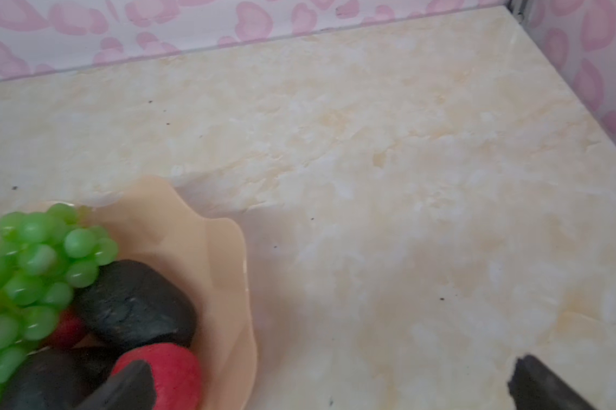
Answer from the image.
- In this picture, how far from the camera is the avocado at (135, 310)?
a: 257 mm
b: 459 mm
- a
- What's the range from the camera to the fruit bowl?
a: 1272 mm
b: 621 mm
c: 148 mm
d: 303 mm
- d
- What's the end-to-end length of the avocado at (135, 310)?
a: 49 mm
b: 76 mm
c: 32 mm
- b
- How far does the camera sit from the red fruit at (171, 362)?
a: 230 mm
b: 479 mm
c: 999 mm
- a
